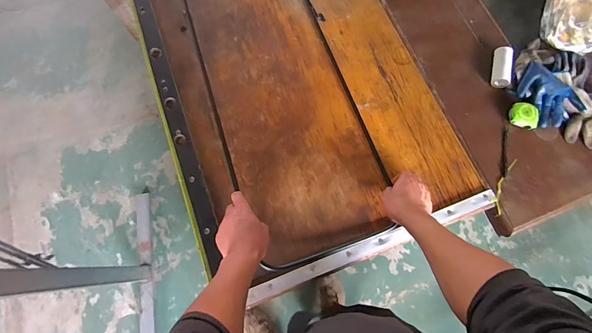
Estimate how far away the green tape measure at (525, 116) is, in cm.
78.8
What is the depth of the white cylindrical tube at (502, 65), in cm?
82.8
